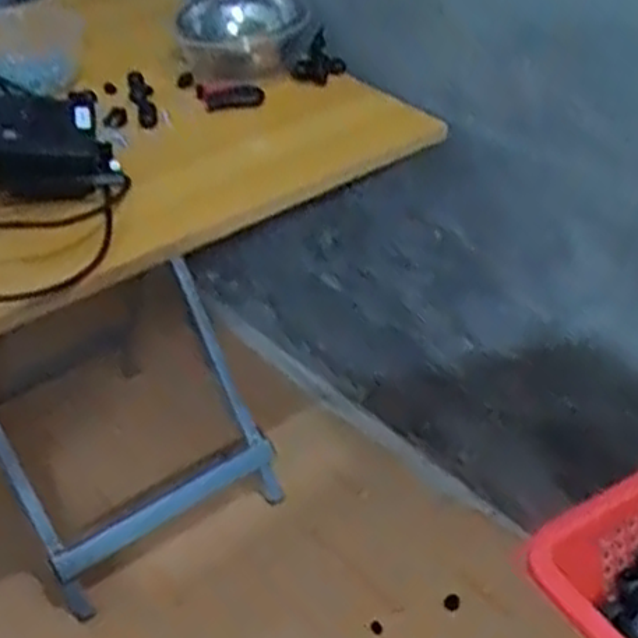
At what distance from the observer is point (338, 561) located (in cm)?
108.5

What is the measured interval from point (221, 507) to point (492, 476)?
1.066ft

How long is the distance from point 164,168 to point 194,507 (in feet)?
1.415

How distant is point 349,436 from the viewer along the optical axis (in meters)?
1.188

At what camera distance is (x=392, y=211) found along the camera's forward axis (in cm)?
110.2

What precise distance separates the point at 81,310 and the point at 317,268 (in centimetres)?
32.2

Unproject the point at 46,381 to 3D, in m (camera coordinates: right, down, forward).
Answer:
(-0.366, 0.085, 1.305)

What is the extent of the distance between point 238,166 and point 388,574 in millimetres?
486

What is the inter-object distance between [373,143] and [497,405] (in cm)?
35.4

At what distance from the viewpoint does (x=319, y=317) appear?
55.26 inches

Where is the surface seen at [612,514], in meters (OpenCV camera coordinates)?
(0.134, 0.089, 0.427)

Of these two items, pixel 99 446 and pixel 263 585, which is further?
pixel 99 446

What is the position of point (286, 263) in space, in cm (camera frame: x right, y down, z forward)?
(-4.5, -7.9, 137.0)

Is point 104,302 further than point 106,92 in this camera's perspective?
Yes

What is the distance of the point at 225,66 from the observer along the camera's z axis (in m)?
1.044

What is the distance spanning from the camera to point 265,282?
142.2cm

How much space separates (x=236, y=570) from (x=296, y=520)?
0.095 m

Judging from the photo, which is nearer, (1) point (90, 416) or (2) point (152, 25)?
(2) point (152, 25)

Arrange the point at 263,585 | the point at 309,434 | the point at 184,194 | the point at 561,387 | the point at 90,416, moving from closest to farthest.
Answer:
1. the point at 184,194
2. the point at 561,387
3. the point at 263,585
4. the point at 309,434
5. the point at 90,416

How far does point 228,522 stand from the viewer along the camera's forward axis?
1140 millimetres

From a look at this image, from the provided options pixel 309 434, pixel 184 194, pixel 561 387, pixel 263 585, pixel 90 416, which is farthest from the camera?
pixel 90 416

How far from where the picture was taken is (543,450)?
1.012 metres

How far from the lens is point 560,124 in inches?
34.05
